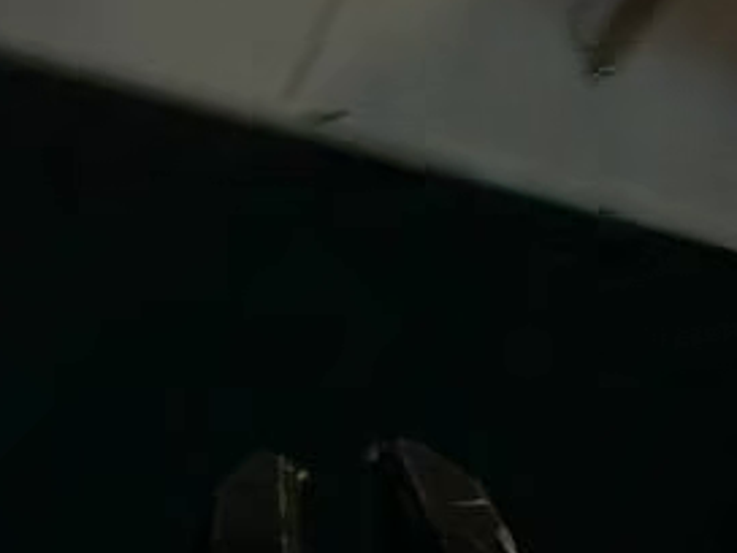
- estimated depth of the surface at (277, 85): 98cm
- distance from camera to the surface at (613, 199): 92cm
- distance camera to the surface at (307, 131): 95cm
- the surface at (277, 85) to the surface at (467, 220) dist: 21cm
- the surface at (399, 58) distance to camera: 99cm
